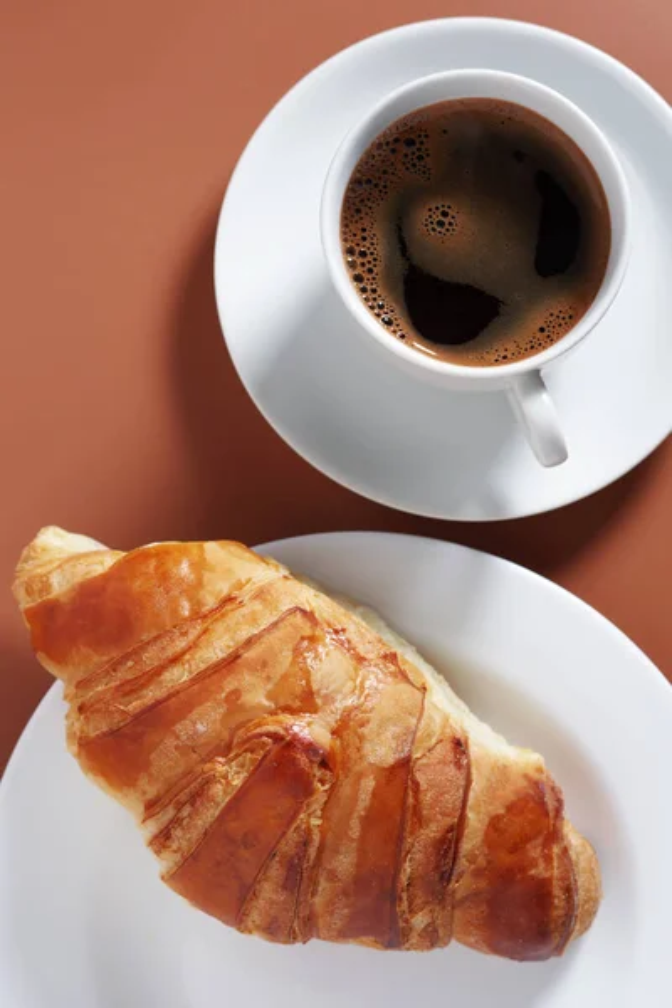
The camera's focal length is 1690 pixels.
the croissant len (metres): 0.16
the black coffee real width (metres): 0.07
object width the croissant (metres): 0.08
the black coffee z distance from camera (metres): 0.42
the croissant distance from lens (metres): 0.40
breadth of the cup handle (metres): 0.01
